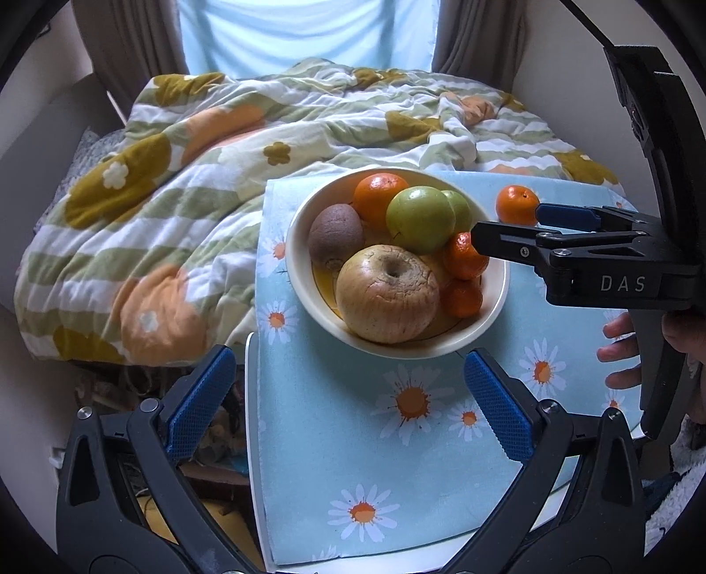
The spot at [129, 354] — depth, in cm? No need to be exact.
43 cm.

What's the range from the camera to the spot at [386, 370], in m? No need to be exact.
Depth: 0.21 m.

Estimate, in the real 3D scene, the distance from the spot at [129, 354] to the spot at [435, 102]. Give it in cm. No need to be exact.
Straight line: 114 cm.

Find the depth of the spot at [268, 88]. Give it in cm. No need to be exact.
63 cm from the camera.

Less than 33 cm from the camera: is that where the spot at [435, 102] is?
Nope

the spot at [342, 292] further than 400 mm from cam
Nope

